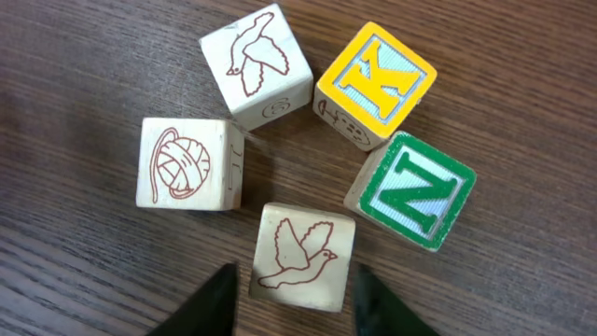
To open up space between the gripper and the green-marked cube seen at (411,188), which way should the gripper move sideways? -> left
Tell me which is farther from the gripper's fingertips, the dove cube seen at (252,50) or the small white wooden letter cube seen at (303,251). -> the dove cube
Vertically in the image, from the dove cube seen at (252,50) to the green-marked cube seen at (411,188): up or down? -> down
